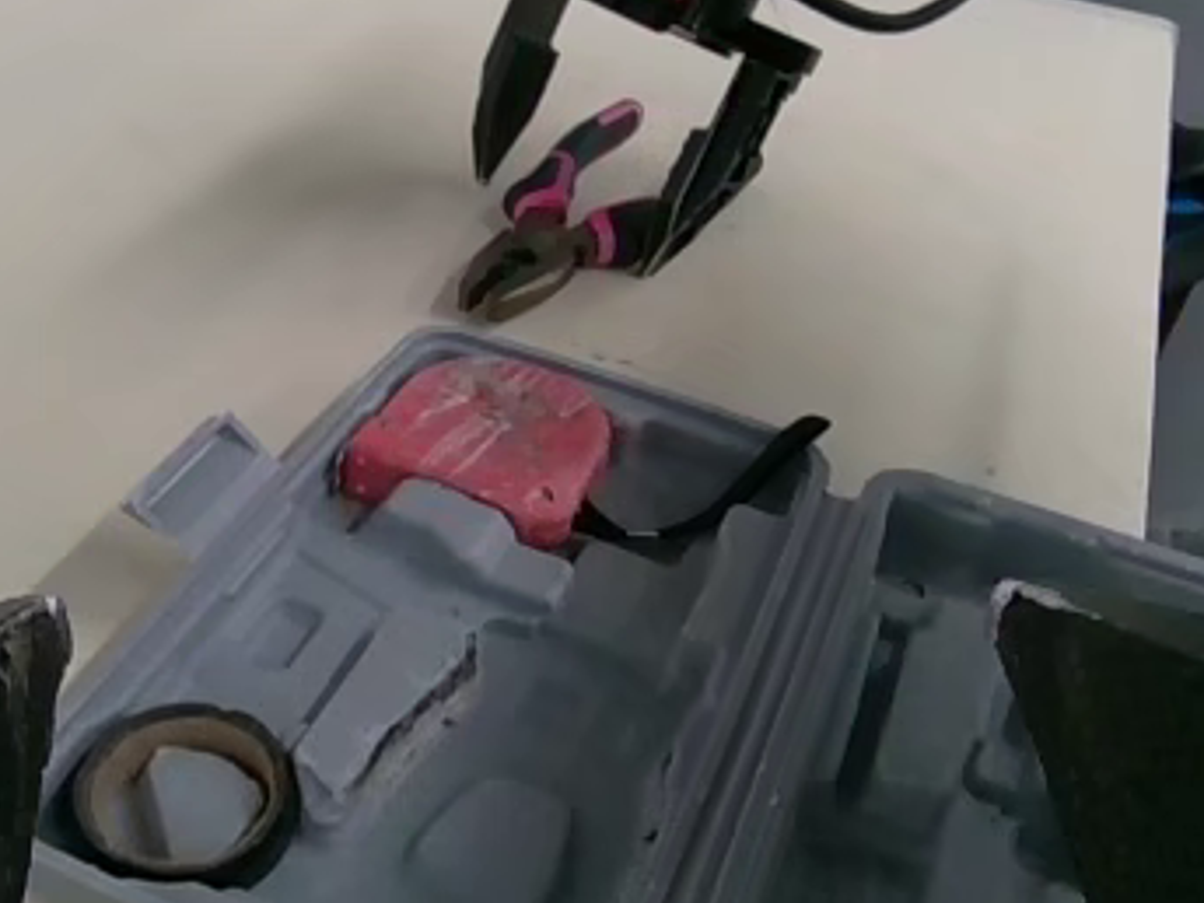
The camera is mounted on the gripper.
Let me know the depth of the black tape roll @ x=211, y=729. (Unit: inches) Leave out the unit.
11.0
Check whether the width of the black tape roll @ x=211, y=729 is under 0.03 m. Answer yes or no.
no
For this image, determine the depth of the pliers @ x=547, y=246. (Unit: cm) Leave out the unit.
43.5
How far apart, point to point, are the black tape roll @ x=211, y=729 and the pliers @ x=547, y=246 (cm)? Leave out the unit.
21.7
